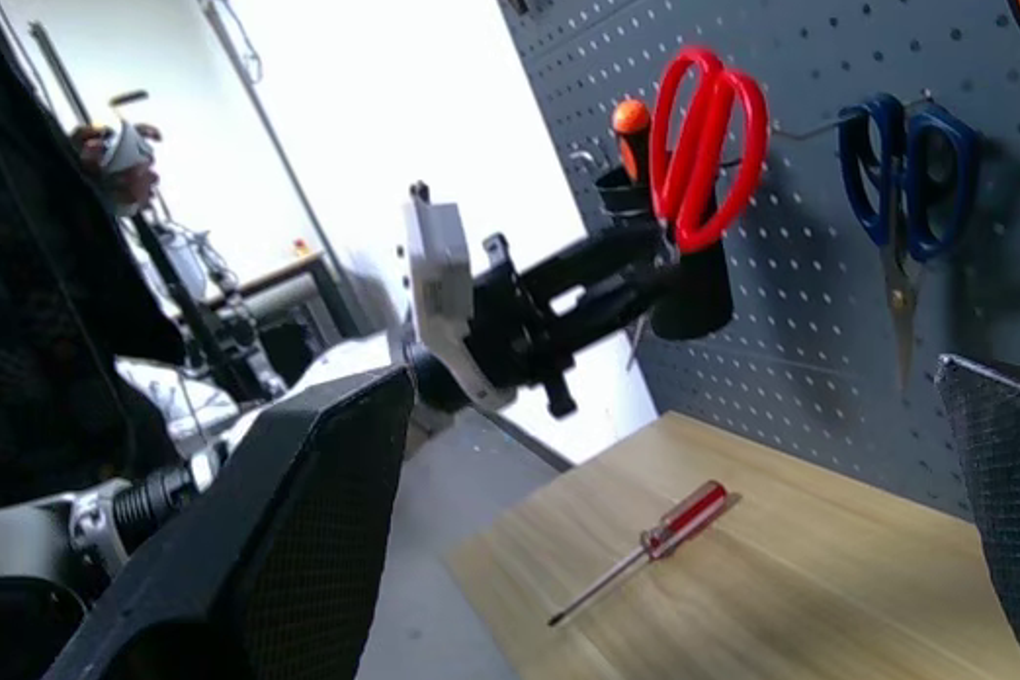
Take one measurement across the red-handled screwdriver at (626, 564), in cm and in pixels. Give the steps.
Physical span: about 17.6 cm
Opposite edges: (549, 625), (725, 489)
Span in the image = sqrt((725 - 549)^2 + (625 - 489)^2) = 222 px
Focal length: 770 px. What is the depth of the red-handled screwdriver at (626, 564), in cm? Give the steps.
Distance = focal length * physical span / span in the image = 770 * 17.6 / 222 = 61.0 cm
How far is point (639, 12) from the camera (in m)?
0.534
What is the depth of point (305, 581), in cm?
6.8
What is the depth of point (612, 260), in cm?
40.1
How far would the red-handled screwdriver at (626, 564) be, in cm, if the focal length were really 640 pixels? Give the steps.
Distance = focal length * physical span / span in the image = 640 * 17.6 / 222 = 50.7 cm
